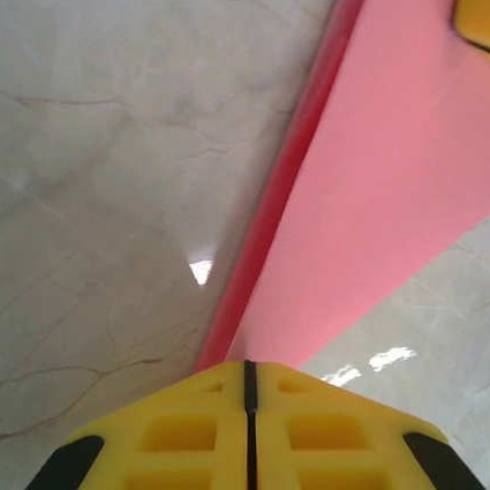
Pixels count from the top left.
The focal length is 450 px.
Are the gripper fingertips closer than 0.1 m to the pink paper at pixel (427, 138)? Yep
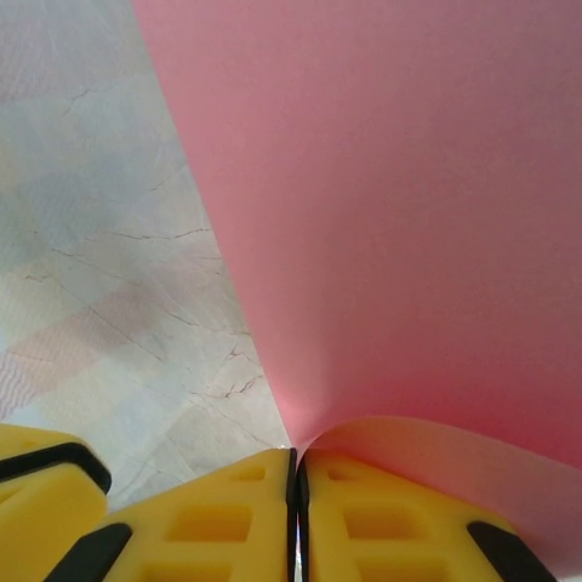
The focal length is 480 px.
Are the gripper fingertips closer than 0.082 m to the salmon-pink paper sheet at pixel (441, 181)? Yep
